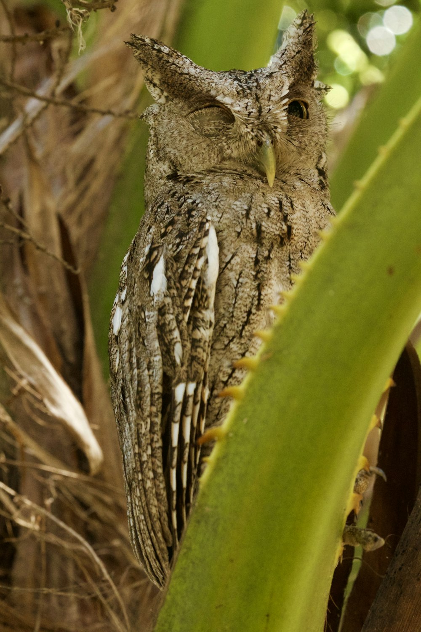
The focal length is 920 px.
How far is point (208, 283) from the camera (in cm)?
32.7
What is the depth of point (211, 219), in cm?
33.6
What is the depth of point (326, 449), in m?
0.24
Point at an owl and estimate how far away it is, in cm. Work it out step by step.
Position in the image: (210, 263)
Edge pixels: (139, 559), (298, 15)
Size in pixels = √((298 − 139)² + (559 − 15)²) = 567 px
Actual size ≈ 20.5 cm
Depth = focal length × actual size ÷ size in pixels = 920 × 20.5 ÷ 567 = 33.3 cm
